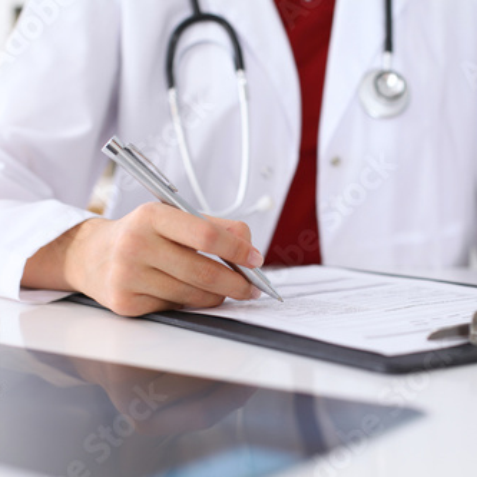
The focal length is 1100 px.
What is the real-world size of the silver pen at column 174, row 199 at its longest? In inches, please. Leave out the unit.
5.3
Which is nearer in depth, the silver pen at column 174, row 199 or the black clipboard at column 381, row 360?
black clipboard
